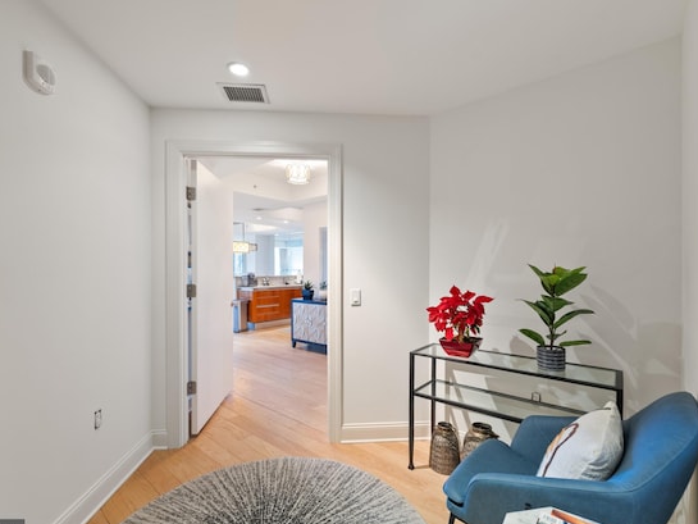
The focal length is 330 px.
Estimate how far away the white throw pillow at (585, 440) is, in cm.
111.5
